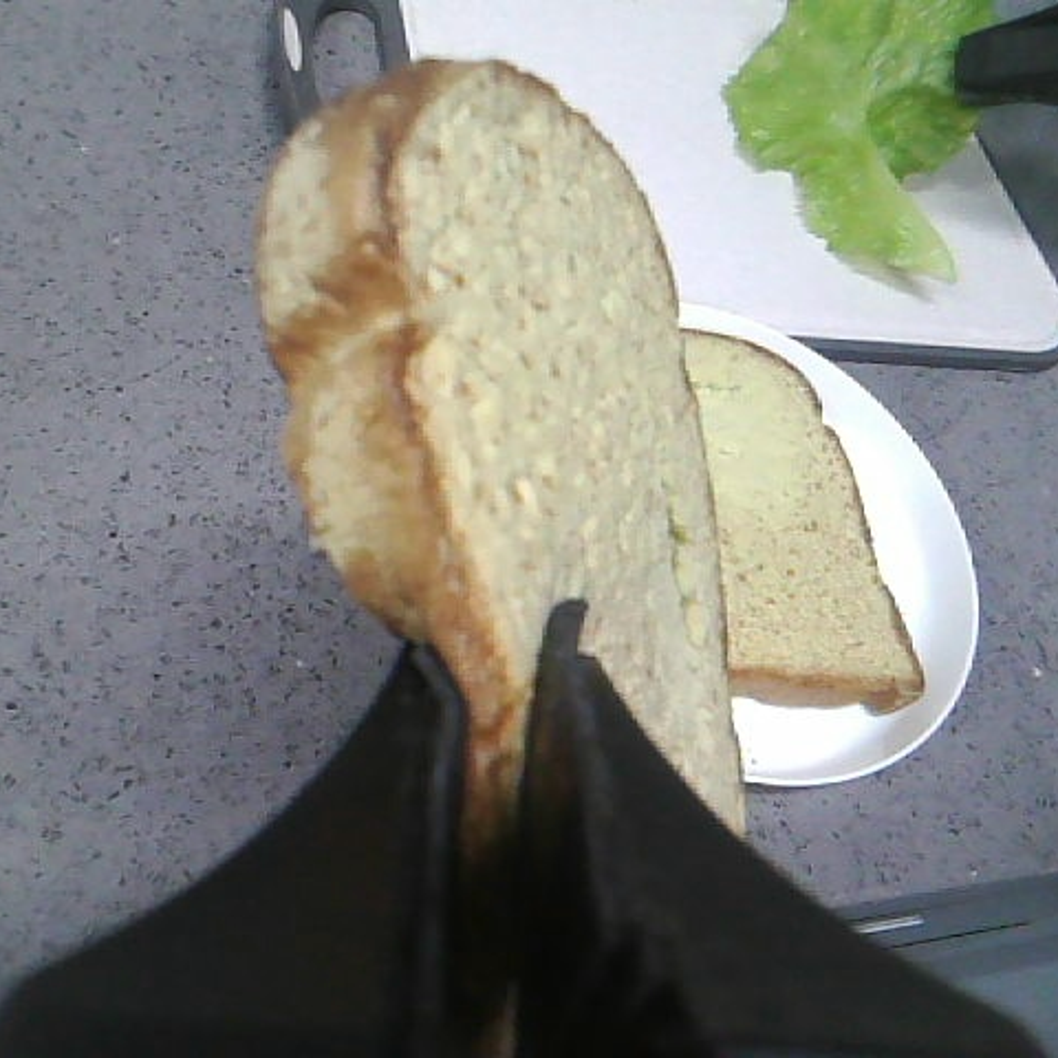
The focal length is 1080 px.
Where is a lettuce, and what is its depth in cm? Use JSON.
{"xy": [847, 104], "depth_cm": 50.6}
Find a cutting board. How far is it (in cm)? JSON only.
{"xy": [646, 67], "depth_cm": 51.3}
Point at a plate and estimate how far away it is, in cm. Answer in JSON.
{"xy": [794, 743], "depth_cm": 33.7}
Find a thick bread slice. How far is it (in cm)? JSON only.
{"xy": [818, 638], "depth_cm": 33.6}
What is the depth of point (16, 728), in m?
0.278
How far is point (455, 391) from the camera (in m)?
0.113
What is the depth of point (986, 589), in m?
0.401
